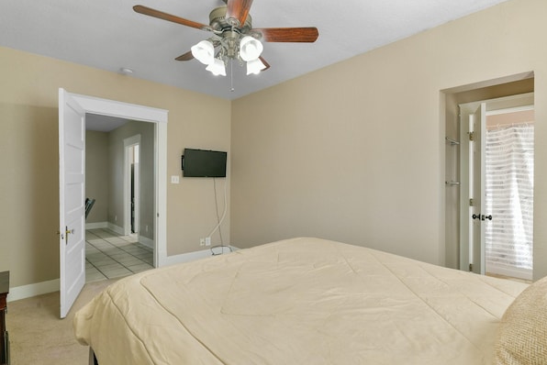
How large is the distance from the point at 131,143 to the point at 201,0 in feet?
15.2

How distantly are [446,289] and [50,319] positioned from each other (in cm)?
312

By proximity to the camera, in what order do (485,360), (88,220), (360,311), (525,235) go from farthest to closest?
(88,220) → (525,235) → (360,311) → (485,360)

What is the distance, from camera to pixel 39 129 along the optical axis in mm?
2963

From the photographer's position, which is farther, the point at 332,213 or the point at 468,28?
the point at 332,213

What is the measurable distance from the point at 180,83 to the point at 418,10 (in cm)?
293

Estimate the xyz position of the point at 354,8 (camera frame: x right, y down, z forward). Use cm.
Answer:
(60, -128, 201)

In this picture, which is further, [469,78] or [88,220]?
[88,220]

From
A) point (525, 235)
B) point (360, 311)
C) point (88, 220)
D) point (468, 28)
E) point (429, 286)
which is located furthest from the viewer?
point (88, 220)

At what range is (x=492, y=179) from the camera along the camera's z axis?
11.7 feet

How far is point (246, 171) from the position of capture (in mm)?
4199

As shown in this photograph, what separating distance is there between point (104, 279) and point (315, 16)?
374 centimetres

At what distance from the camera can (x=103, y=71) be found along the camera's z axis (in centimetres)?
333

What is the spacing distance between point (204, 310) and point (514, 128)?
164 inches

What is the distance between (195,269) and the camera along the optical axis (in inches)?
63.7

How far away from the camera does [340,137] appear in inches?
115

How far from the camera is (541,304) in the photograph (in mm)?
753

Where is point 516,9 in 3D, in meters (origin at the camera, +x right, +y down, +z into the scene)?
(1.69, -1.20, 1.87)

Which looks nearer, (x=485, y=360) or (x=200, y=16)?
(x=485, y=360)

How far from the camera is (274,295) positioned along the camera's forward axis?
1250 millimetres

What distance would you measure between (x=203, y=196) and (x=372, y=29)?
3.11m

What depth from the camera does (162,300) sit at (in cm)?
121

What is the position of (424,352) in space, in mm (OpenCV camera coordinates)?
(456, 514, 831)
